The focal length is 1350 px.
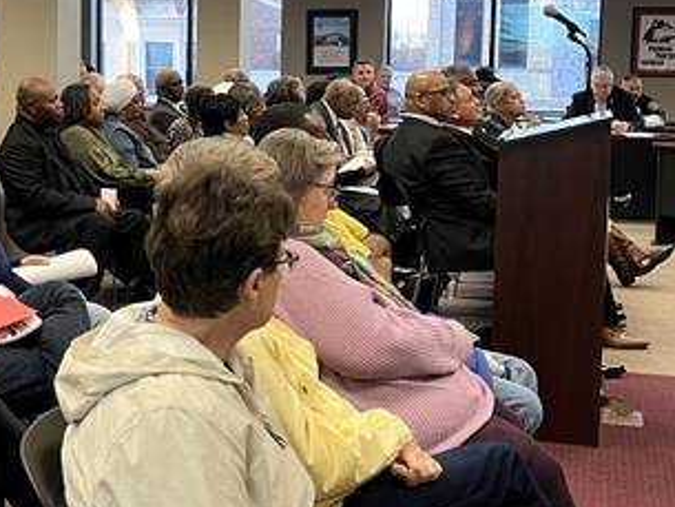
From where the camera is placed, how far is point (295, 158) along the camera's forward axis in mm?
3129

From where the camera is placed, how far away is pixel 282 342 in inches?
97.0

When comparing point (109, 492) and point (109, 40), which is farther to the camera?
point (109, 40)

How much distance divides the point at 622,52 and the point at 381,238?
9.62 meters

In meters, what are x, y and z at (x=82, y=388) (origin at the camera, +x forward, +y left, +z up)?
(1.68, 0.32, -0.17)

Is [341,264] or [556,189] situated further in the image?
[556,189]

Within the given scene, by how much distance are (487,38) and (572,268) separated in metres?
11.4

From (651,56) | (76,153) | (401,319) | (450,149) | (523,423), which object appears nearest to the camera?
(401,319)

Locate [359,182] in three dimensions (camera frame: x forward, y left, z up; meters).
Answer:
(7.04, -0.11, 0.37)

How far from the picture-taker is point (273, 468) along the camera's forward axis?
5.75 feet

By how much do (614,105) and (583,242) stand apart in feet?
26.0

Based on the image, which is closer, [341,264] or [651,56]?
[341,264]

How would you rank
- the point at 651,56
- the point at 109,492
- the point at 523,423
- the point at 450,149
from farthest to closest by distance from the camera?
the point at 651,56 → the point at 450,149 → the point at 523,423 → the point at 109,492

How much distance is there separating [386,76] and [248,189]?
463 inches

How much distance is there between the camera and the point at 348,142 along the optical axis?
8.03 metres

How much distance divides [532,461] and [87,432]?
138 centimetres

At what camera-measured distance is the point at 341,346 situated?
289 centimetres

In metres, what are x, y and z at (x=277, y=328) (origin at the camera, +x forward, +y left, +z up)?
(2.54, 0.11, -0.14)

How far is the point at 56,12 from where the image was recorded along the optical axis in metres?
7.76

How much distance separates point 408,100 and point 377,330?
11.0 ft

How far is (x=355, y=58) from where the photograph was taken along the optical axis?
15513 mm

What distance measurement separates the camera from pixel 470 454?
2.43 meters

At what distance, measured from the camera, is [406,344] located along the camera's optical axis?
294 cm
